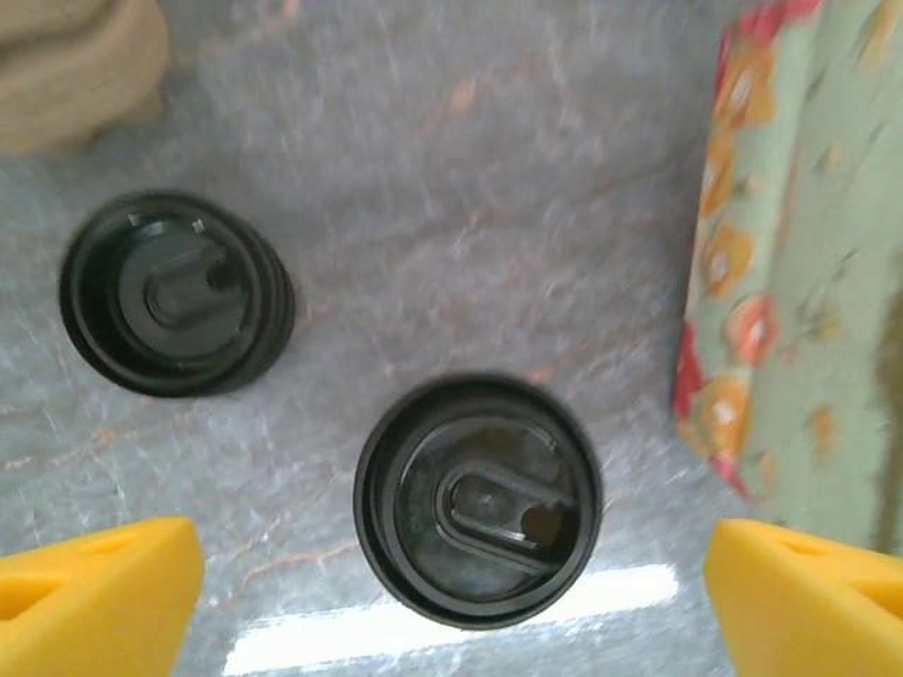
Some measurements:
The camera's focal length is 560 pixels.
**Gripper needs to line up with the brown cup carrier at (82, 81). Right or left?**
Left.

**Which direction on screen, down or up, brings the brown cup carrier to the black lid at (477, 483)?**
Down.

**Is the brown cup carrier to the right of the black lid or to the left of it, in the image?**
Left.

